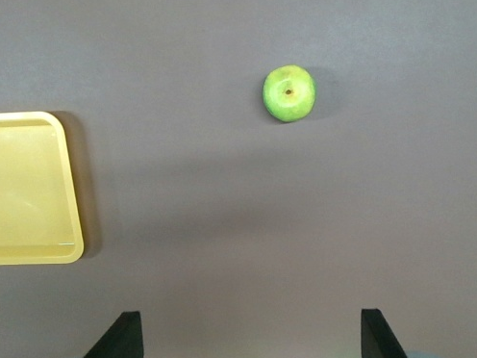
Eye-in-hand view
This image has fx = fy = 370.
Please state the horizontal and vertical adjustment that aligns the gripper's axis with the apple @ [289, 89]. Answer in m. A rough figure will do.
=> right: 0.03, up: 0.15
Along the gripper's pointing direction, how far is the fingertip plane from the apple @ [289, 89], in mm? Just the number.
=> 380
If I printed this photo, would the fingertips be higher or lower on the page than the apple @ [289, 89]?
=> lower
